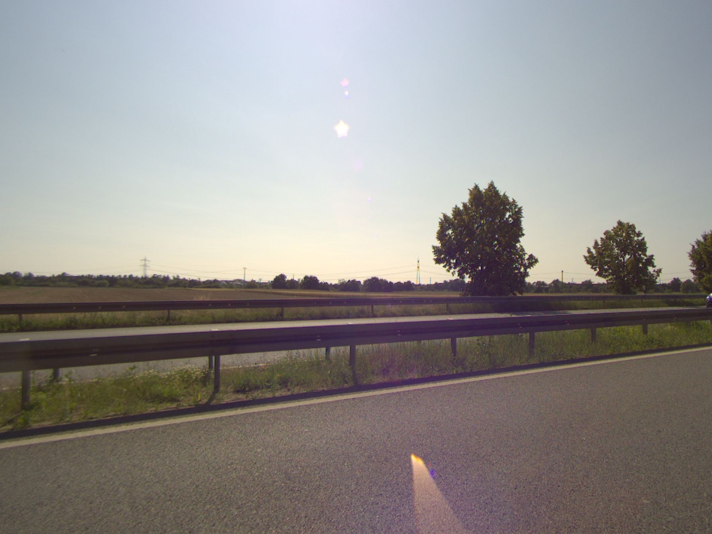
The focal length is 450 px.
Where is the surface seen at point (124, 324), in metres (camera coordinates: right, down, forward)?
(-7.36, 1.75, 14.74)

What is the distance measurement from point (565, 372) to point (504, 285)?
1946 centimetres

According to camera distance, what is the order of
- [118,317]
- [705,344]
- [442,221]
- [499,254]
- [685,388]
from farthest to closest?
[442,221], [499,254], [118,317], [705,344], [685,388]

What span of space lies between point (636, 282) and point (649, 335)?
27.7 m

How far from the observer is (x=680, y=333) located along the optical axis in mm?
10752

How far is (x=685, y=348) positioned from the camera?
878cm

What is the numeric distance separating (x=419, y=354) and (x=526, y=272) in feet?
63.3

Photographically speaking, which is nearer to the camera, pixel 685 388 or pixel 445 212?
pixel 685 388

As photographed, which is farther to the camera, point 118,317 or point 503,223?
point 503,223

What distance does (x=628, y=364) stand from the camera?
7118 millimetres

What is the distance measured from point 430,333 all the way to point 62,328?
11.6 metres

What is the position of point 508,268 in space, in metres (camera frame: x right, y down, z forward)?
(8.88, 0.10, 25.37)

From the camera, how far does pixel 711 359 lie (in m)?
7.53

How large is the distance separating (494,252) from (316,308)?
13223 mm

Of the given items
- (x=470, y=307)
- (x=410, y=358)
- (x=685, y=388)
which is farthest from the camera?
(x=470, y=307)

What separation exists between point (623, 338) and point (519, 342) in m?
2.68

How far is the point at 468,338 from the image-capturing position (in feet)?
28.0

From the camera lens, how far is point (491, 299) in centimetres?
2299

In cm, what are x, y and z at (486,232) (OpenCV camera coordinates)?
(868, -220, 2904)

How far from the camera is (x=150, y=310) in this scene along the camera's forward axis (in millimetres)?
15922

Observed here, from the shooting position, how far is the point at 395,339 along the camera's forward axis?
6.86m

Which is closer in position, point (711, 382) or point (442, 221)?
point (711, 382)

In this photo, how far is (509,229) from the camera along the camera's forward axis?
25.5 meters
